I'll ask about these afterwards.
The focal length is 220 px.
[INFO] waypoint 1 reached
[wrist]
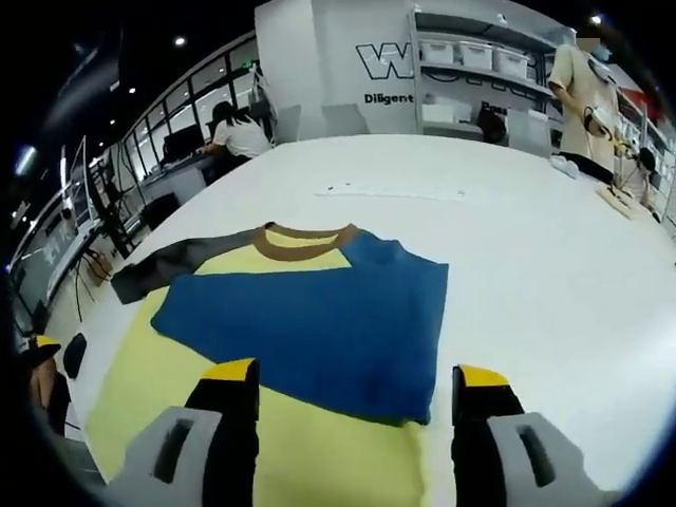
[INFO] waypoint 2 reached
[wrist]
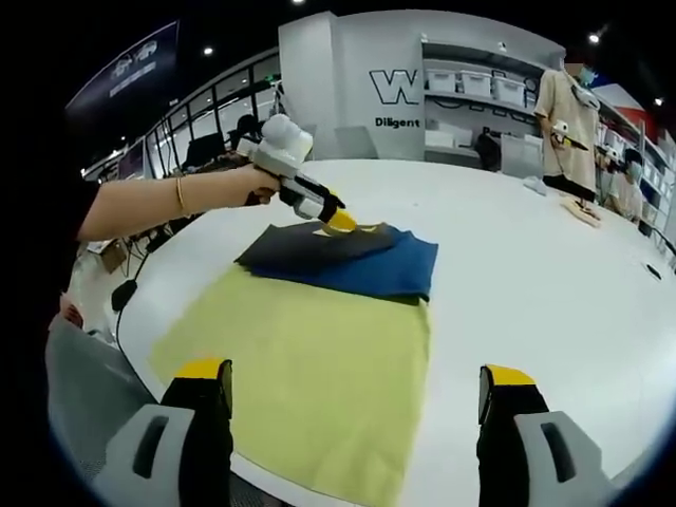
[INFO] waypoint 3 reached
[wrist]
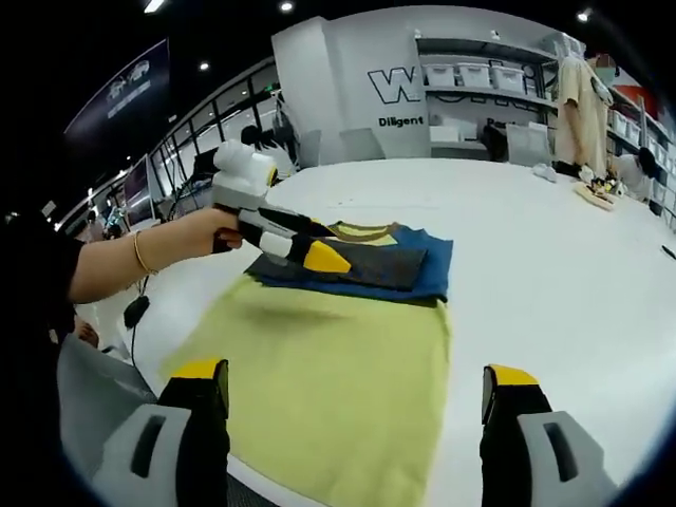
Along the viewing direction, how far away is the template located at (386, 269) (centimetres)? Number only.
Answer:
32.0
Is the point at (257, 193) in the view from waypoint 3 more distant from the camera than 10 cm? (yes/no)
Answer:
Yes.
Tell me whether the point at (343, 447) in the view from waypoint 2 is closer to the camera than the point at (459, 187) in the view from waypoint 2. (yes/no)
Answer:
Yes.
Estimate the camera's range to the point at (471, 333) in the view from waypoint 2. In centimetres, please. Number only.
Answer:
23.1
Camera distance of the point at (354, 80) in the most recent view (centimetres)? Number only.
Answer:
196.3
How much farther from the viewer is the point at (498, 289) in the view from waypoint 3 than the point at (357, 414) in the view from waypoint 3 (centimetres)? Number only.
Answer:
8.2
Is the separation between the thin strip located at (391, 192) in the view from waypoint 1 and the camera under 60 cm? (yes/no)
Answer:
Yes.
